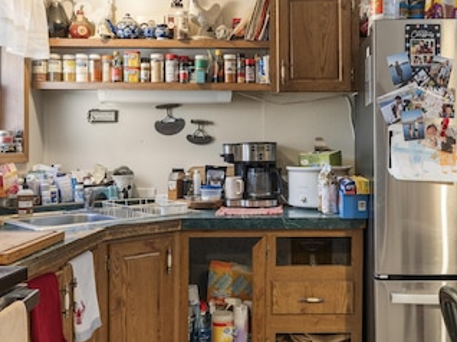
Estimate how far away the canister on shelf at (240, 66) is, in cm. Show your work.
Endpoints: (241, 52), (241, 83)
Real size ~ 16.5 cm
Apparent size = 83 - 52 = 31 px
Focal length ~ 560 px
Distance = focal length * real size / apparent size = 560 * 16.5 / 31 = 298.1 cm
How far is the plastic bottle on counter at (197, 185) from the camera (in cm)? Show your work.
Endpoints: (196, 168), (198, 196)
Real size ~ 15.5 cm
Apparent size = sqrt((198 - 196)**2 + (196 - 168)**2) = 28 px
Distance = focal length * real size / apparent size = 560 * 15.5 / 28 = 310.0 cm
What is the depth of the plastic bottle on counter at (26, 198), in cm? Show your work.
Endpoints: (26, 178), (24, 215)
Real size ~ 17.1 cm
Apparent size = sqrt((26 - 24)**2 + (215 - 178)**2) = 37 px
Distance = focal length * real size / apparent size = 560 * 17.1 / 37 = 258.8 cm
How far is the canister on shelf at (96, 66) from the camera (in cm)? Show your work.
Endpoints: (95, 54), (95, 82)
Real size ~ 15.0 cm
Apparent size = 82 - 54 = 28 px
Distance = focal length * real size / apparent size = 560 * 15.0 / 28 = 300.0 cm
